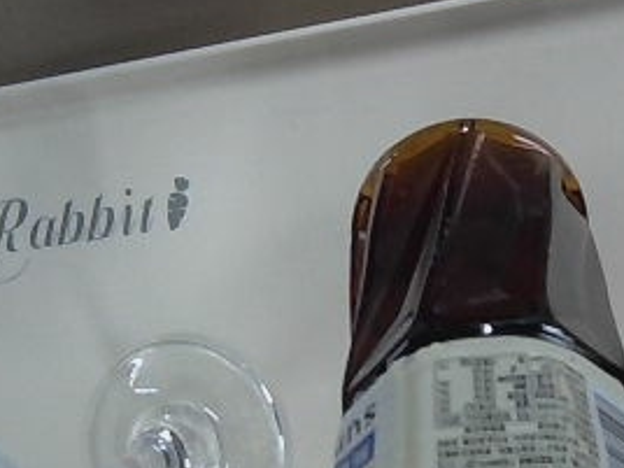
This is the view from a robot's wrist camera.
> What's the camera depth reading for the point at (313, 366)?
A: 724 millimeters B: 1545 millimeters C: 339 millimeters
C
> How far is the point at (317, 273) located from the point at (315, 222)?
16 millimeters
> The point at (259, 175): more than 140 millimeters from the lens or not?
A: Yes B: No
A
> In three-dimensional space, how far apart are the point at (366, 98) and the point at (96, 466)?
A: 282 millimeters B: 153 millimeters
B
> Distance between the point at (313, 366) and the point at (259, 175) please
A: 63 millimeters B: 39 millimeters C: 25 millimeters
A
